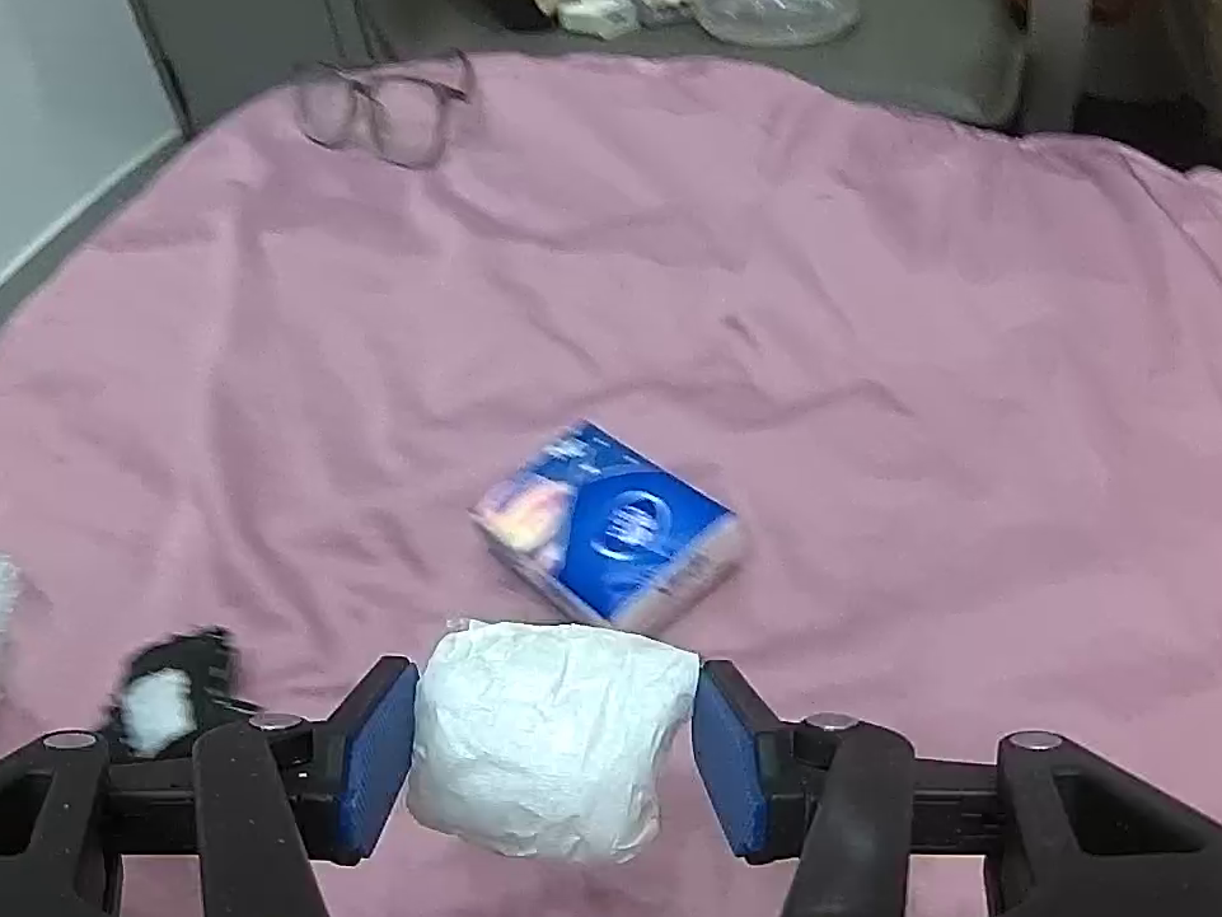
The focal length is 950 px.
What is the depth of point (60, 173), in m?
1.389
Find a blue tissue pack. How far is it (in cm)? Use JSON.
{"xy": [595, 527], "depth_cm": 28.6}
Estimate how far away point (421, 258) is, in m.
0.425
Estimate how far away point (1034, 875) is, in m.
0.065
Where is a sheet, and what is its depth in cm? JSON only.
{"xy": [1118, 453], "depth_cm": 27.8}
